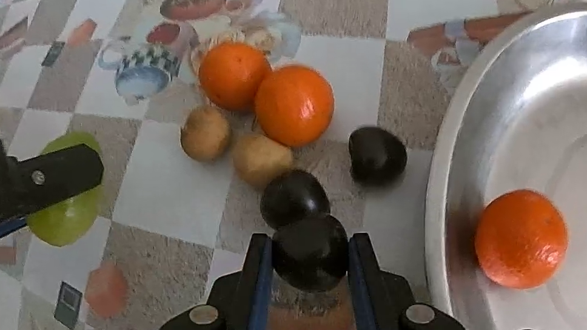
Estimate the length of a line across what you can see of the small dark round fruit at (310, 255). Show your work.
Actual size ≈ 2.5 cm
Endpoints: (310, 215), (310, 291)
Size in pixels = 291 − 215 = 76 px
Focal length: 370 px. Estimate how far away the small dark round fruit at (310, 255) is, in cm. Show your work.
Distance from the camera = focal length × actual size ÷ size in pixels = 370 × 2.5 ÷ 76 = 12.2 cm
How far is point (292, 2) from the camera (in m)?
0.21
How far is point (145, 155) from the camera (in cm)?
19.3
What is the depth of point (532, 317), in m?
0.13
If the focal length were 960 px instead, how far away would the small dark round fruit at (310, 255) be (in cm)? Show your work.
Distance from the camera = focal length × actual size ÷ size in pixels = 960 × 2.5 ÷ 76 = 31.6 cm
